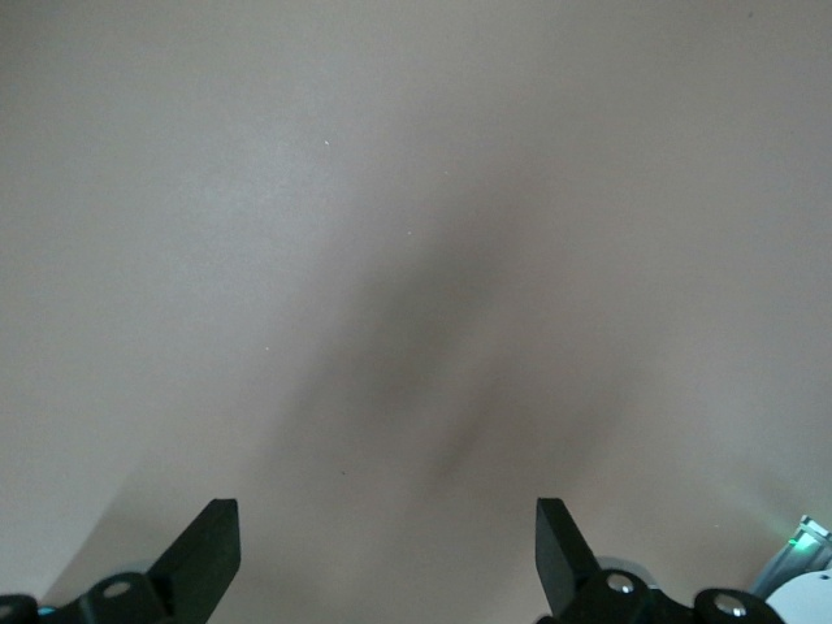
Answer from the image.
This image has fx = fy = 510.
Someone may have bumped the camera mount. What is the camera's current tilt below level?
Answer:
76°
